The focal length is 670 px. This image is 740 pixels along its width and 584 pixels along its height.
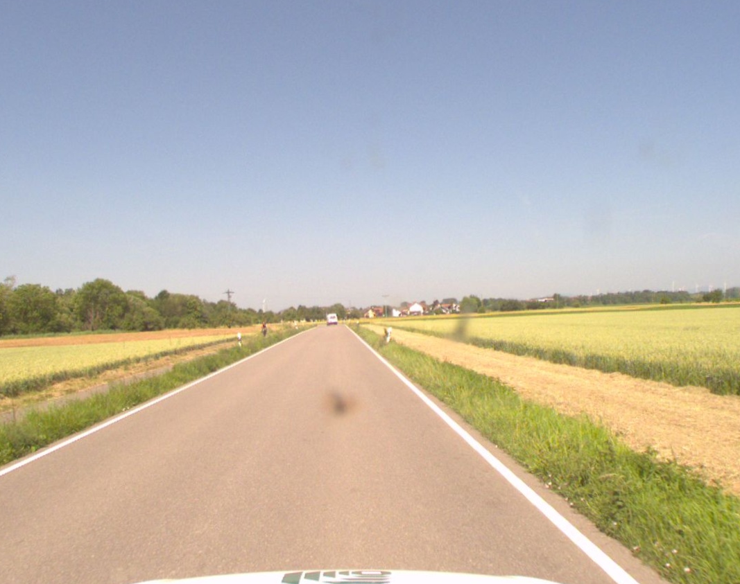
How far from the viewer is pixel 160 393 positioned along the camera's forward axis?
15.2 m

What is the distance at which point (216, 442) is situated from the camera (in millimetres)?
8452

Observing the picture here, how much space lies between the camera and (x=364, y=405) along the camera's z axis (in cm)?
1164

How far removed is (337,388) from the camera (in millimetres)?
14473

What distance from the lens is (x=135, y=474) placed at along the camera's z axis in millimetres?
6774

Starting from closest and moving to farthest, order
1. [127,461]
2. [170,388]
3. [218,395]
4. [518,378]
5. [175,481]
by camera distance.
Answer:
[175,481] < [127,461] < [218,395] < [170,388] < [518,378]

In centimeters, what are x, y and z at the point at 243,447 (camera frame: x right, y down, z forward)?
(-158, 186, 803)

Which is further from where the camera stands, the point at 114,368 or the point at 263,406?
the point at 114,368

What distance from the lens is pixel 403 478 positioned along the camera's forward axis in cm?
635

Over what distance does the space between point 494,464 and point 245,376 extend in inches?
505

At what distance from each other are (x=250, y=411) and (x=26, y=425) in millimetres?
3466

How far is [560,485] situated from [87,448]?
6.06 m

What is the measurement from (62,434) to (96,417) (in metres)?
1.47

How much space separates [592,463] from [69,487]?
4882 mm

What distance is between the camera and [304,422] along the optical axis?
9720 millimetres

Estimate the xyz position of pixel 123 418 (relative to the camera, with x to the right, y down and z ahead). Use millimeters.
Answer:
(-4373, 2187, 11469)

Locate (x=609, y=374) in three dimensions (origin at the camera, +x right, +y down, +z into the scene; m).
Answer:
(6.66, 2.30, 19.42)

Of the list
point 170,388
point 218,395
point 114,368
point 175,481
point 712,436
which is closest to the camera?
point 175,481

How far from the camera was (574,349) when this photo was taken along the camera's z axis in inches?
950

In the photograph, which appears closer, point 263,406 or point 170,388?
point 263,406

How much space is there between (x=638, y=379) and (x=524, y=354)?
11.6m

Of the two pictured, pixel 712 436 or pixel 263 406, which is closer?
pixel 712 436

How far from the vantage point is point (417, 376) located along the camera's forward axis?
624 inches
